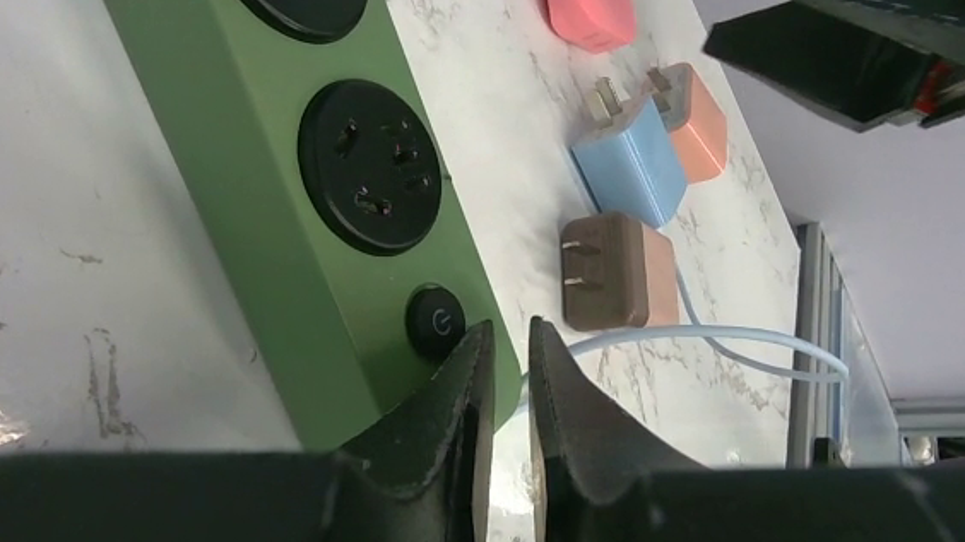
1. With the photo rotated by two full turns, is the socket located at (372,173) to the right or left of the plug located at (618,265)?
Left.
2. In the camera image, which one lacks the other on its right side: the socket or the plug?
The plug.
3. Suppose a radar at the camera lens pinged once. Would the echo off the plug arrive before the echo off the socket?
No.
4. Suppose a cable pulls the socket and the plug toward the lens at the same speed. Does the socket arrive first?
Yes.
